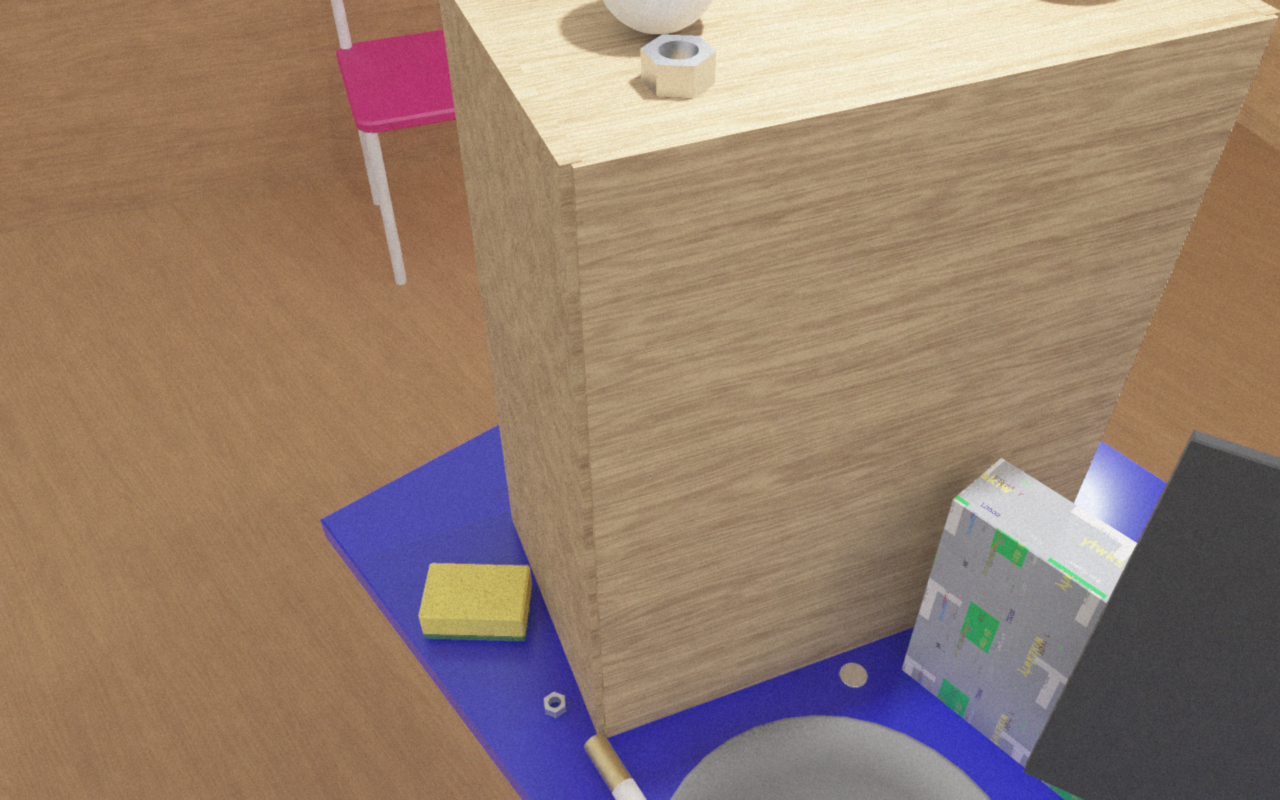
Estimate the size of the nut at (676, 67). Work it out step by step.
Physical span ≈ 3.6 cm
Opposite edges: (641, 67), (715, 67)
Apparent span = 715 − 641 = 74 px
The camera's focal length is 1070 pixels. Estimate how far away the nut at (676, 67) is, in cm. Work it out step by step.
Distance = focal length × physical span ÷ apparent span = 1070 × 3.6 ÷ 74 = 52.1 cm
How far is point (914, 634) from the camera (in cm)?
83.5
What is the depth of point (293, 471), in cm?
226.7
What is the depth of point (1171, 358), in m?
2.504
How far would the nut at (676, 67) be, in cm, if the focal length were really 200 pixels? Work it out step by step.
Distance = focal length × physical span ÷ apparent span = 200 × 3.6 ÷ 74 = 9.7 cm
